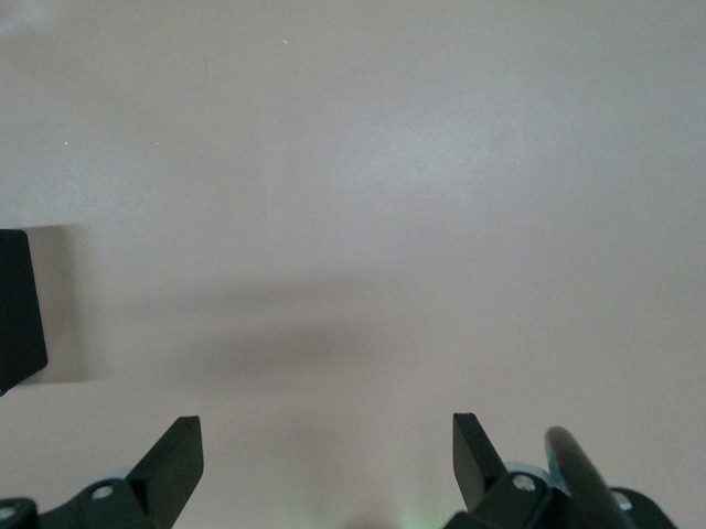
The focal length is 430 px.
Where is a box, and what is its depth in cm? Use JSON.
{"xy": [17, 309], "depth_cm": 60.8}
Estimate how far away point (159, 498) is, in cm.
12.1
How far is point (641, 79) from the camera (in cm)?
59.6
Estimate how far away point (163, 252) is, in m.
0.651
